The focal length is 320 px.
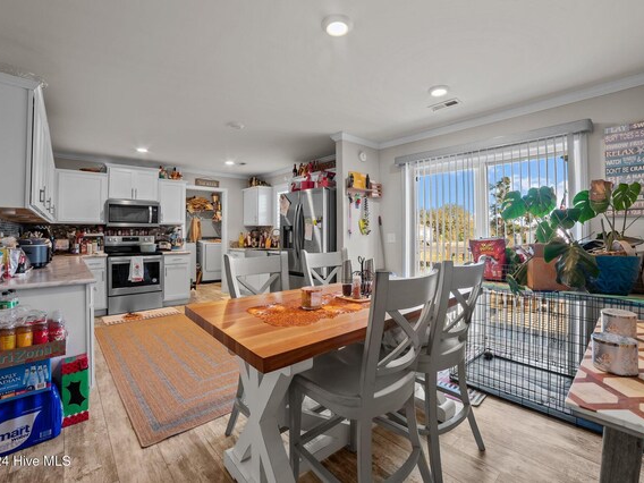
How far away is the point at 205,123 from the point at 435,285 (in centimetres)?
315

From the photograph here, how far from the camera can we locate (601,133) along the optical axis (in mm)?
2481

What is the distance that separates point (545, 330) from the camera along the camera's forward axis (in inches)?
89.8

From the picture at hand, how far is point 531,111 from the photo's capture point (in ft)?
9.35

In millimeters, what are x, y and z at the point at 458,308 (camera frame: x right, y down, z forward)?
(1158, 571, 2677)

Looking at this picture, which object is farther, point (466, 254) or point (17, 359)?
point (466, 254)

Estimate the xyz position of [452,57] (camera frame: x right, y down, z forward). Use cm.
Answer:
(89, -125, 215)

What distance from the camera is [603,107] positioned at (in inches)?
97.9

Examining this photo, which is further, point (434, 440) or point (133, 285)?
point (133, 285)

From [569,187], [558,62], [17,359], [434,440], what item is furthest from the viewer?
[569,187]

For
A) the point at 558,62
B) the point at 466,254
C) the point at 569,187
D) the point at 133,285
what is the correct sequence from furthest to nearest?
the point at 133,285 > the point at 466,254 > the point at 569,187 > the point at 558,62

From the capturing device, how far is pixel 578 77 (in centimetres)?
237

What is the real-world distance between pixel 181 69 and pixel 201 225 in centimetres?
496

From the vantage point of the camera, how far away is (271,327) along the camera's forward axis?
49.5 inches

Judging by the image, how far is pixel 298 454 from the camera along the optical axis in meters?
1.31

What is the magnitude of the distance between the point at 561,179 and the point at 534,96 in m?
0.75

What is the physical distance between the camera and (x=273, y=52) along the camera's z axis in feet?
7.00

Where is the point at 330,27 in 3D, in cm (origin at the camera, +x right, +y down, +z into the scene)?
(5, -125, 187)

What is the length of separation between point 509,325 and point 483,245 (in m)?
0.68

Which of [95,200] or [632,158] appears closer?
[632,158]

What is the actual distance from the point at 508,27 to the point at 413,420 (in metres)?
2.17

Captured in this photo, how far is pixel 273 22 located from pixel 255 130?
198 centimetres

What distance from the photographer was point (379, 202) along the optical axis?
415 cm
